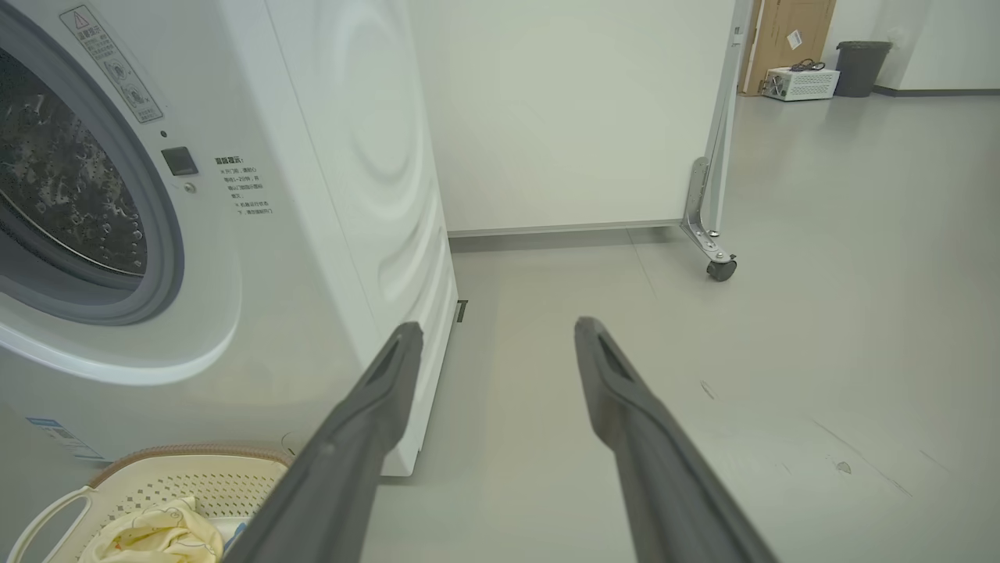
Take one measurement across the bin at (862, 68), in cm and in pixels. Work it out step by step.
True size ≈ 25.5 cm
Edge pixels: (836, 67), (879, 70)
Apparent size = √((879 - 836)² + (70 - 67)²) = 43 px
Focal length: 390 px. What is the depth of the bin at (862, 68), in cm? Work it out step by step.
Distance = focal length × true size / apparent size = 390 × 25.5 / 43 = 231.3 cm
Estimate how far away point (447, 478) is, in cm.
55.8
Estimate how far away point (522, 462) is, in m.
0.57
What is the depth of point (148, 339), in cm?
43.2
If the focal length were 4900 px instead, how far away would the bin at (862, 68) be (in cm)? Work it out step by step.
Distance = focal length × true size / apparent size = 4900 × 25.5 / 43 = 2905.8 cm
